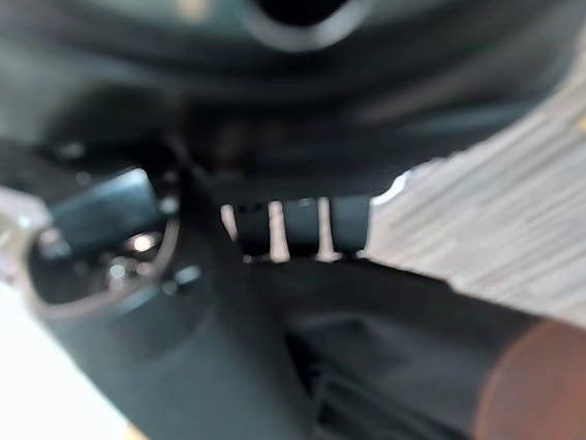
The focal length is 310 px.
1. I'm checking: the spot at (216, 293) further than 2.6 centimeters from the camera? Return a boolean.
True
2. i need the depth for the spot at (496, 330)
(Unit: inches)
~3.2 inches
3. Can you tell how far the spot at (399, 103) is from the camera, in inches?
~2.4 inches
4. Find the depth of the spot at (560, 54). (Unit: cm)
~5.9 centimeters
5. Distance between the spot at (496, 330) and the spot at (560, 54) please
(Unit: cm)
~6.5 centimeters
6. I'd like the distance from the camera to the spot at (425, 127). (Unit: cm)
~6.6 centimeters
